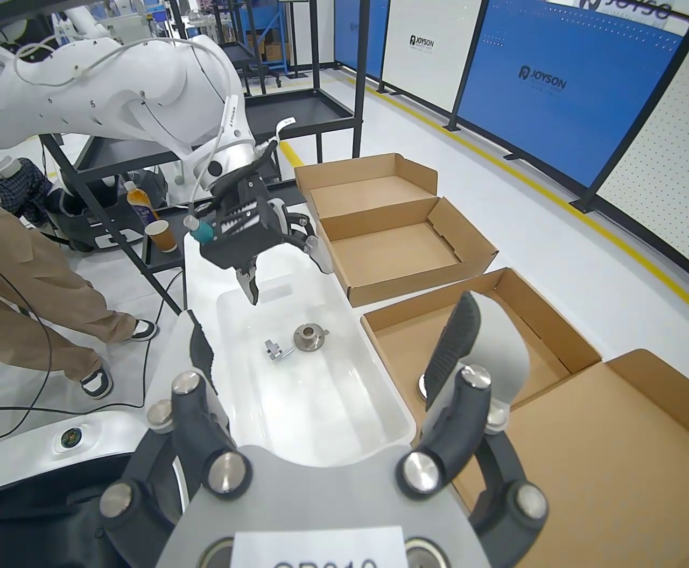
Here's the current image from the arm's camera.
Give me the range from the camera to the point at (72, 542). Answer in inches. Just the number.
18.0
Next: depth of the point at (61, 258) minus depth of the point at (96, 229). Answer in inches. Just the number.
-22.4
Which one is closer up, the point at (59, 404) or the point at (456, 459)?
point at (456, 459)
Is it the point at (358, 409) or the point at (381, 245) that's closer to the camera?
point at (358, 409)
